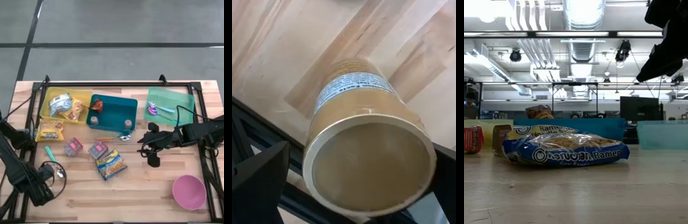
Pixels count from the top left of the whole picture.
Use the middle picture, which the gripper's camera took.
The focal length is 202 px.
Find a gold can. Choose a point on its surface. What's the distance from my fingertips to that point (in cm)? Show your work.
Where the fingertips would meet: at (357, 149), depth ≈ 11.0 cm
Gold can: at (352, 93), depth ≈ 9.3 cm
Ahead = object depth − fingertip depth = 9.3 − 11.0 = -1.7 cm
Right of the fingertips ≈ -0.4 cm
Down from the fingertips ≈ -2.9 cm
Straight-line distance = √(ahead² + right² + down²) = √((-1.7)² + (-0.4)² + (-2.9)²) = 3.4 cm
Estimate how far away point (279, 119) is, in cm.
20.0
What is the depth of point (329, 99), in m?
0.100
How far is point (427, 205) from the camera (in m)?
0.239
